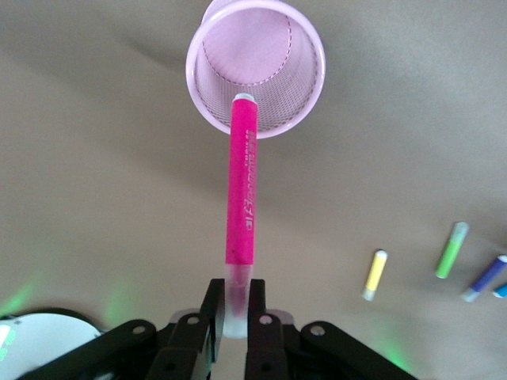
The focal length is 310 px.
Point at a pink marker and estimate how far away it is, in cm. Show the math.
Location: (242, 154)
Opposite edges: (237, 338), (244, 93)
Span in the image = sqrt((244 - 237)^2 + (338 - 93)^2) = 245 px
Real span: about 13.0 cm
Distance = focal length * real span / span in the image = 310 * 13.0 / 245 = 16.4 cm
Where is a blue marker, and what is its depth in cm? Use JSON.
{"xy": [476, 285], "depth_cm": 56.9}
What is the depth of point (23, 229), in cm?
39.4
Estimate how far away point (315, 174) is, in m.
0.376
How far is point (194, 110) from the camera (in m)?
0.311
